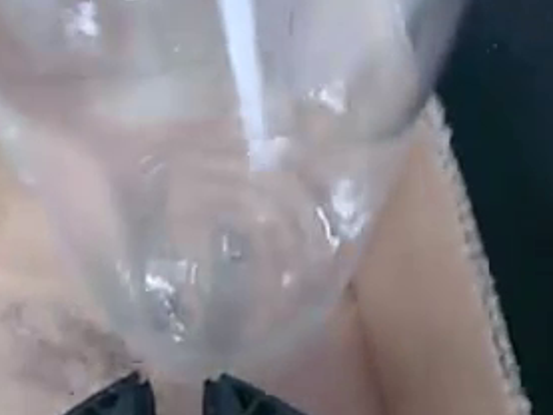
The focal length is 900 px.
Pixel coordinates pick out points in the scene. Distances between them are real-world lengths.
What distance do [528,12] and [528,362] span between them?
0.200 ft

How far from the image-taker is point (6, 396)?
0.135 m

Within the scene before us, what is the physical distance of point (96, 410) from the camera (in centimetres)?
11.5

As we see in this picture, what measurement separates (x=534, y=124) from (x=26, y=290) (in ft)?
0.287

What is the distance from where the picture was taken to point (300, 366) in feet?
0.456

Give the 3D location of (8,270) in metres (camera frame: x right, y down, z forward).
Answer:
(-0.042, 0.010, 0.142)

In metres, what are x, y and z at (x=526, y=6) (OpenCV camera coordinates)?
(0.043, -0.034, 0.162)

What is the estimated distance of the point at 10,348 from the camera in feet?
0.452

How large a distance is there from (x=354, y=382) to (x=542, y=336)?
3.1 cm

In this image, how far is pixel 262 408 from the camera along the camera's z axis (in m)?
0.117

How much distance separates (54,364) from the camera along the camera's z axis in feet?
0.449

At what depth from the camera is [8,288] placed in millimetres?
141

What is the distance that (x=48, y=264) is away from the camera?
14.2cm

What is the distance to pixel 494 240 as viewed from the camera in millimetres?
148

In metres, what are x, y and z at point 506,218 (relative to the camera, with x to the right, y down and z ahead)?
(0.037, 0.002, 0.149)
